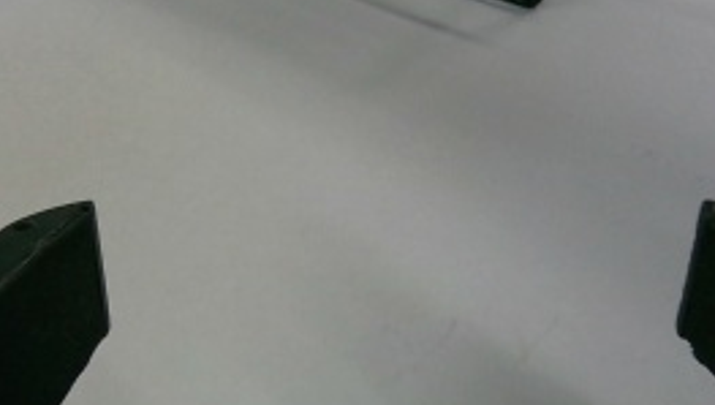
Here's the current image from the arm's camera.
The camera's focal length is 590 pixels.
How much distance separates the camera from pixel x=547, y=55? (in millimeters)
Approximately 210 millimeters.

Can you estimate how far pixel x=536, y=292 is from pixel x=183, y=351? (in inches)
Approximately 3.8 inches.

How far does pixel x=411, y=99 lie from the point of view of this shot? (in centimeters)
Approximately 20.6 centimeters.

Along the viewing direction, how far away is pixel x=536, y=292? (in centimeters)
Approximately 15.7 centimeters.

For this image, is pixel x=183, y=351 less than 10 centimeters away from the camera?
No.

